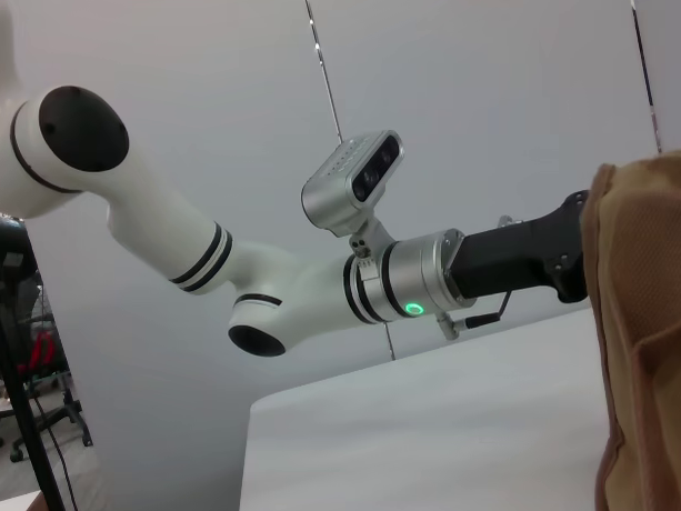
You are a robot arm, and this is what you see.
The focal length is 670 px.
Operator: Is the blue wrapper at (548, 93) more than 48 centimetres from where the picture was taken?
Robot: not visible
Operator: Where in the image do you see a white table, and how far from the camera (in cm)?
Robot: (434, 438), 59.6 centimetres
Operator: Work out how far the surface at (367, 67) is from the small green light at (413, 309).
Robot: about 43.4 centimetres
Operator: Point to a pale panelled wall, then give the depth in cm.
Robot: (490, 92), 87.3 centimetres
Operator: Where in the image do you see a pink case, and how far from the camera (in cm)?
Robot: not visible
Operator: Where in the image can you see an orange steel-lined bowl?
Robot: orange steel-lined bowl not found
